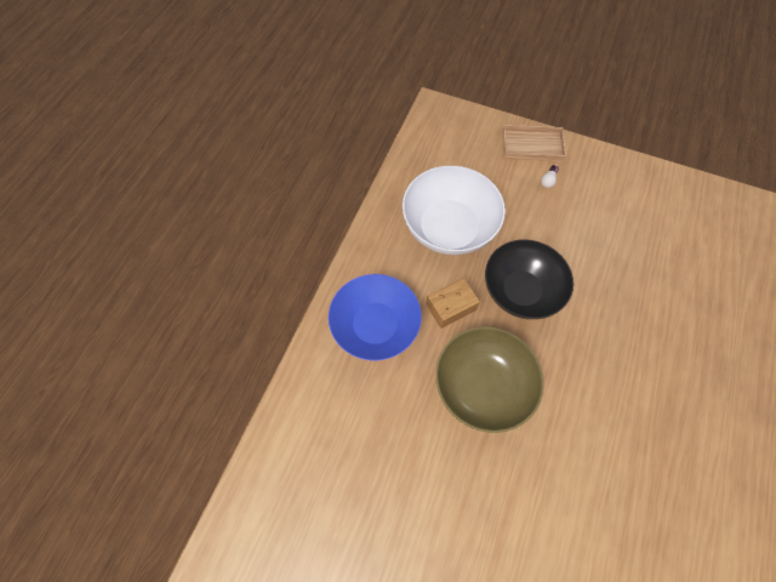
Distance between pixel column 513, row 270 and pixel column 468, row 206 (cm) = 13.1
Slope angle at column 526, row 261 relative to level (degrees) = 34
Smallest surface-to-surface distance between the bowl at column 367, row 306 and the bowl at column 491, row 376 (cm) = 4.0
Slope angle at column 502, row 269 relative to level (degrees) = 33
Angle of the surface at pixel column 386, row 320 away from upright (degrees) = 90
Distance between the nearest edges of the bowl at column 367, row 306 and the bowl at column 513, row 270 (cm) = 10.0
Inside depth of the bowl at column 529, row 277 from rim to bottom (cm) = 3.5
